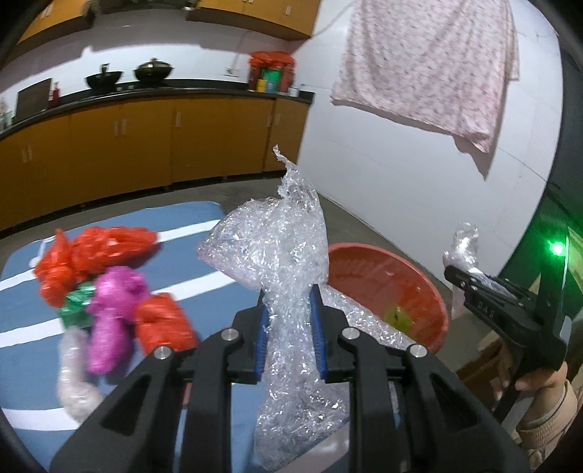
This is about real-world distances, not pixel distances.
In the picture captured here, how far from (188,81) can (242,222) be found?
2.029 meters

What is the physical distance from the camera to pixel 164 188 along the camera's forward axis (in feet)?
4.783

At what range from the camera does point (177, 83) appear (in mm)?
1379

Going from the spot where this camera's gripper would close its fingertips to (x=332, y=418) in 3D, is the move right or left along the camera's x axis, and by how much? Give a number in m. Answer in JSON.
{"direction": "right", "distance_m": 0.025}

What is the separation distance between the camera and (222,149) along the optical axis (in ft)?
5.018

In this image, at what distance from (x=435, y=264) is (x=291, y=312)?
1446 millimetres

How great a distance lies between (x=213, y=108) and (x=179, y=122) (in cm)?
25.9

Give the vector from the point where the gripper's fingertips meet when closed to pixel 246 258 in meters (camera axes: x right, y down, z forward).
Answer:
(-0.026, -0.022, 0.001)

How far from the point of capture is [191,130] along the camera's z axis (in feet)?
4.240

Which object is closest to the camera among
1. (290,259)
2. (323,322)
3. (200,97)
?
(323,322)

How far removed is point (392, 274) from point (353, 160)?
131.1 centimetres

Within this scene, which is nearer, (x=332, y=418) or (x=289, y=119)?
(x=332, y=418)

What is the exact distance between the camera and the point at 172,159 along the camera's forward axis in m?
1.332

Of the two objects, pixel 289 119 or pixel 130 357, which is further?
pixel 289 119

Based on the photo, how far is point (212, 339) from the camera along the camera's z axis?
72mm

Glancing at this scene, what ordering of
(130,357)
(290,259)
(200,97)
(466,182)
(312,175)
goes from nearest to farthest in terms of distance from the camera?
(290,259)
(130,357)
(466,182)
(200,97)
(312,175)

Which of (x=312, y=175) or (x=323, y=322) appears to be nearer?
(x=323, y=322)

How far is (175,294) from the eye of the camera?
25.9 cm

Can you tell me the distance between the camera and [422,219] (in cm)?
123.9

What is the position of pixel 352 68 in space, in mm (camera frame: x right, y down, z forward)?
(458, -1258, 1275)

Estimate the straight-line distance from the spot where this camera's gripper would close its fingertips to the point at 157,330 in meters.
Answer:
0.135

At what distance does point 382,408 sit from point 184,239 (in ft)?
1.221

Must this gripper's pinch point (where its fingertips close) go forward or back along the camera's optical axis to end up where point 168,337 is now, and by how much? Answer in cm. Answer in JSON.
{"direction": "forward", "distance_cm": 3.2}

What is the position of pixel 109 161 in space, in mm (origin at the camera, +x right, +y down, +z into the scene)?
(-1165, -487, 1027)

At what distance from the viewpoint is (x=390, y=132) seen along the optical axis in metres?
1.253

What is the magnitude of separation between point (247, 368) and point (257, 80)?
86.65 inches

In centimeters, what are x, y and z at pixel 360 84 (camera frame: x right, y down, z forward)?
(50.3, -109.6, 127.3)
